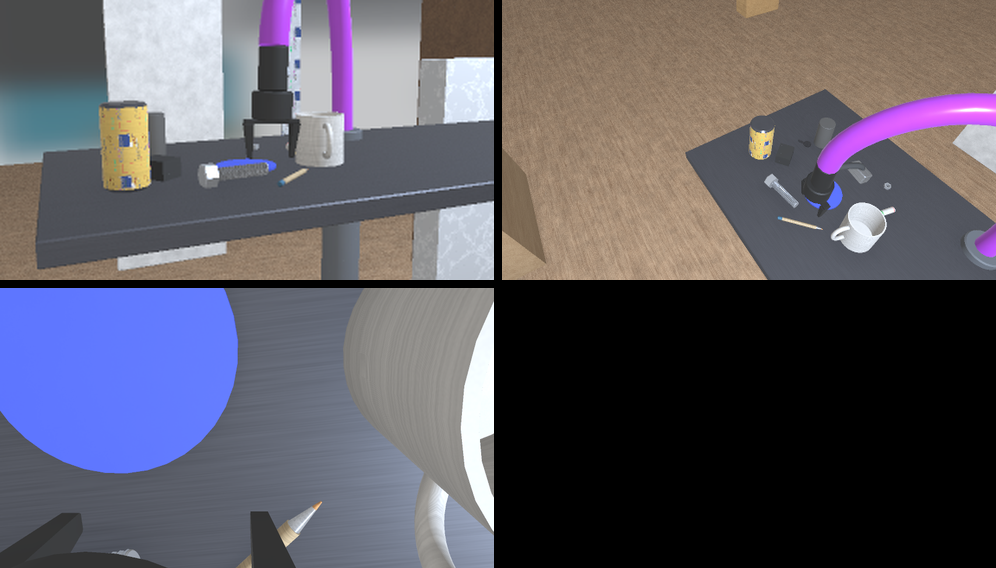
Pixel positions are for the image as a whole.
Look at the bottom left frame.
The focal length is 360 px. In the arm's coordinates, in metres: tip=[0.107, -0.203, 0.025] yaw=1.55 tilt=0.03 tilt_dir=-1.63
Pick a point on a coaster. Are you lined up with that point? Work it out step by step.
Coaster: pixel (116, 372)
Going straight down, the gripper lands at: (179, 490)
Error right in the image ≈ -0.022 m
Error up in the image ≈ 0.053 m
Image right, in the arm's axes = (cos(yaw), sin(yaw)) = (cos(1.55), sin(1.55)) = (0.021, 1.000)
Image up, in the arm's axes = (-sin(yaw), cos(yaw)) = (-1.000, 0.021)
Move = error right × image right + error up × image up = -0.022 × (0.021, 1.000) + 0.053 × (-1.000, 0.021) = (-0.053, -0.021) m
New position = tip + move = (0.107, -0.203) + (-0.053, -0.021) = (0.054, -0.224) m
Distance to move = √((-0.053)² + (-0.021)²) = 0.057 m
Lined up (within 0.02 m)? 0.057 ≥ 0.02, so no
